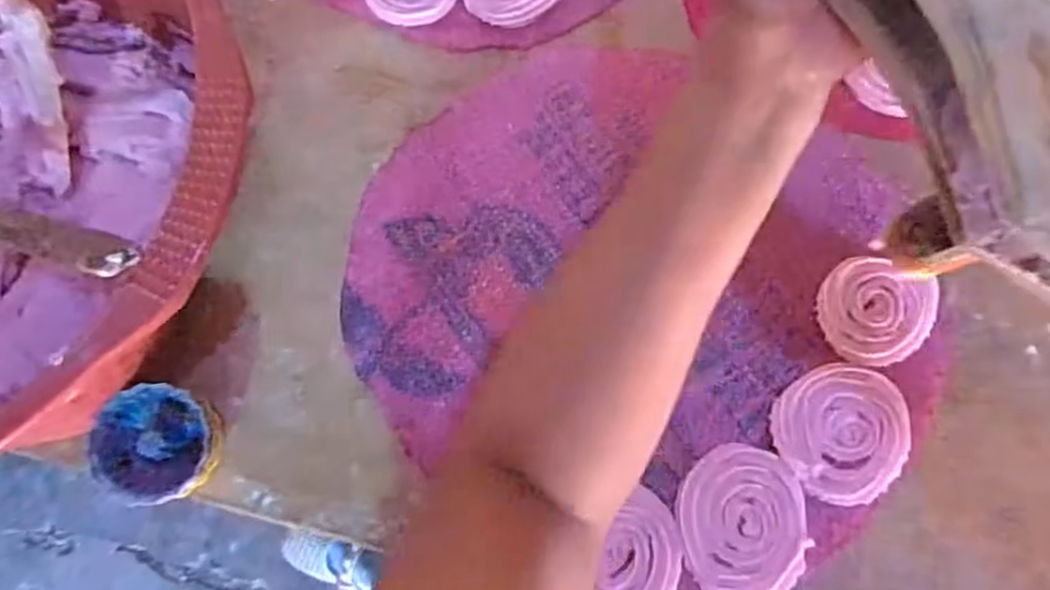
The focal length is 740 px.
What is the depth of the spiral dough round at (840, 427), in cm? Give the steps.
Endpoints: (843, 364), (843, 508)
Actual size ≈ 8.3 cm
Size in pixels = 508 − 364 = 144 px
Depth = focal length × actual size ÷ size in pixels = 740 × 8.3 ÷ 144 = 42.7 cm
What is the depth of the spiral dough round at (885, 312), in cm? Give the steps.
Endpoints: (815, 311), (938, 311)
Actual size ≈ 7.3 cm
Size in pixels = 938 − 815 = 123 px
Depth = focal length × actual size ÷ size in pixels = 740 × 7.3 ÷ 123 = 43.9 cm
